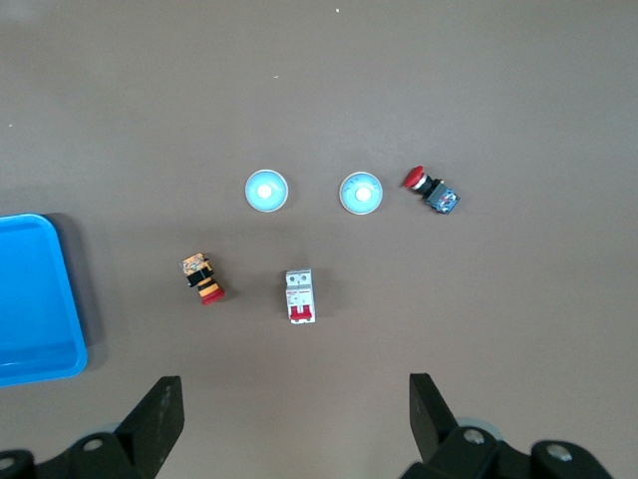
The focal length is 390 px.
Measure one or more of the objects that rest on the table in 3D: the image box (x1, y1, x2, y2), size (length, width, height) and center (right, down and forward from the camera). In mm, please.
- light blue round cup: [340, 172, 383, 215]; [59, 59, 35]; [62, -68, 572] mm
- light blue round cup: [245, 170, 288, 213]; [60, 60, 26]; [-77, -73, 577] mm
- orange toy figure: [180, 253, 224, 305]; [76, 38, 34]; [-176, 58, 596] mm

